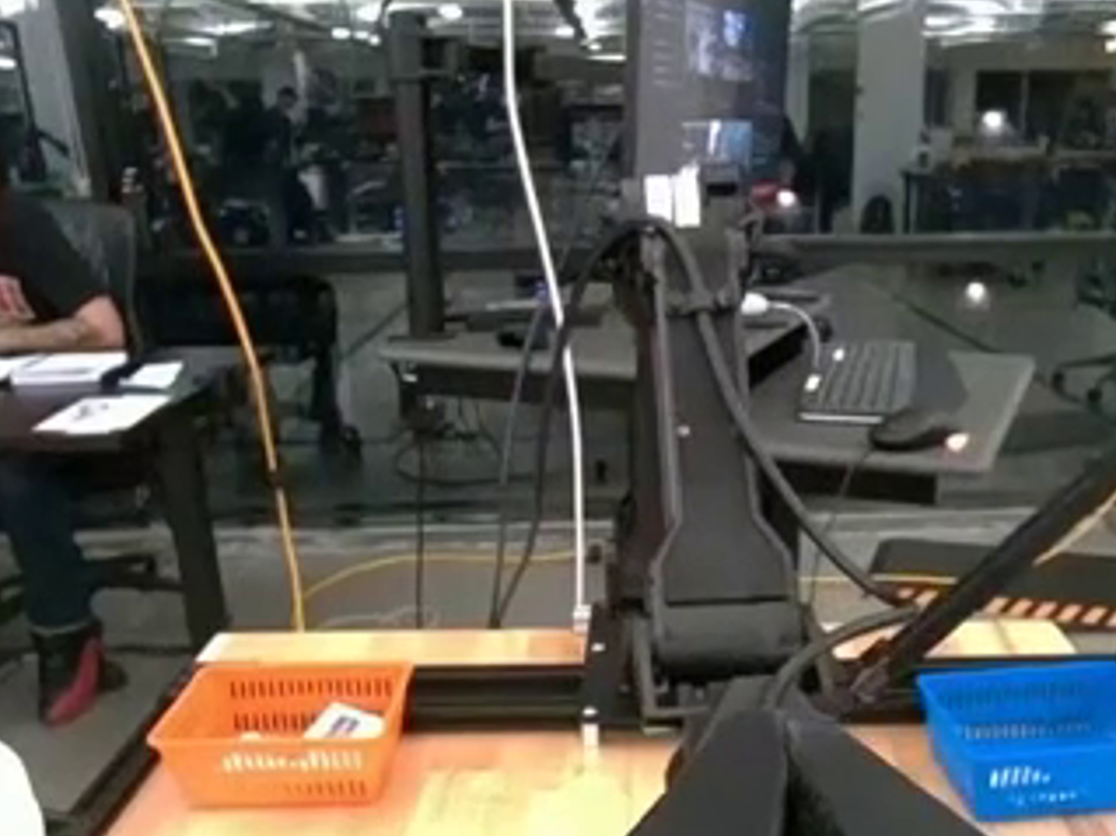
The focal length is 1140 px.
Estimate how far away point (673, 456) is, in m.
0.50
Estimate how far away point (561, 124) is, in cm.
276.1
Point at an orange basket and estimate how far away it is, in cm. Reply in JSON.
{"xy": [229, 743], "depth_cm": 73.3}
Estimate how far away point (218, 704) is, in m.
0.80
